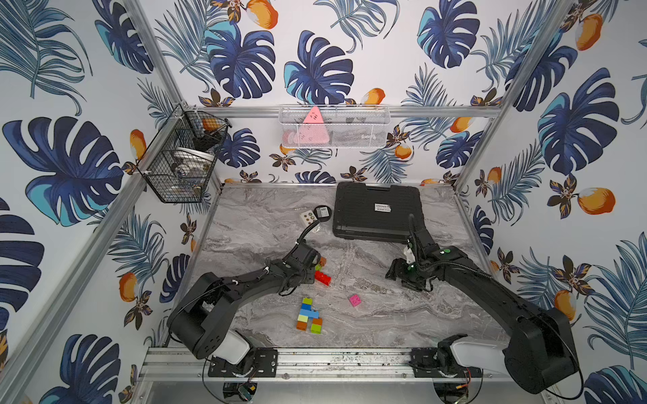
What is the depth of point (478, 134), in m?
1.05
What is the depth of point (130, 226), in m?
0.71
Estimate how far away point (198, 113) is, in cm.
93.9
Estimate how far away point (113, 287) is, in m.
0.66
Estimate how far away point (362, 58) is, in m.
0.82
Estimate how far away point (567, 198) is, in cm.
69.4
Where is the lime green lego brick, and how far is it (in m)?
(315, 329), 0.808 m
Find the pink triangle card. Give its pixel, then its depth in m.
(312, 131), 0.925 m
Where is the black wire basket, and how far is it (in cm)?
(177, 166), 84.8 cm
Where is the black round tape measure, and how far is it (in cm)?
(322, 212), 111.3 cm
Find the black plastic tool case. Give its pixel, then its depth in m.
(359, 211), 1.052 m
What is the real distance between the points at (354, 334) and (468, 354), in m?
0.34
